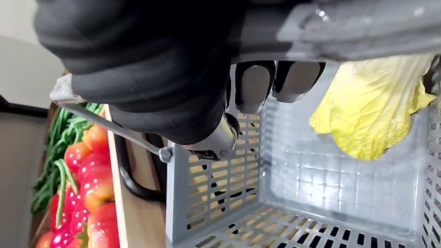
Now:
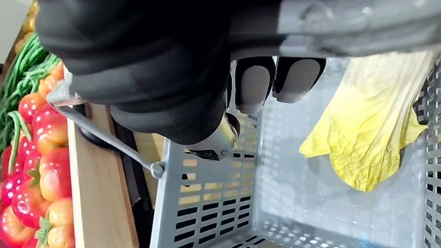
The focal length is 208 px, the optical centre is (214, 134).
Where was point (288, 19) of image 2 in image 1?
moved
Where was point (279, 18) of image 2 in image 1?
moved
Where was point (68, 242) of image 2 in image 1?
out of view
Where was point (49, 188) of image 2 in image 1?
out of view
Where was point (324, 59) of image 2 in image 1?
on the gripper
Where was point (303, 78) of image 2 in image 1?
on the gripper
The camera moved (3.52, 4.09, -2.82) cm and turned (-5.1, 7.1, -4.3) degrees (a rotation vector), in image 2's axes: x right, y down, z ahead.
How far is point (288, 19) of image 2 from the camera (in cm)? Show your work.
In image 1: it moved, so can't triangulate
Depth by eye ≈ 6.0 cm
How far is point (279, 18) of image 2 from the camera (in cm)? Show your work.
In image 1: it moved, so can't triangulate
Depth by eye ≈ 6.0 cm
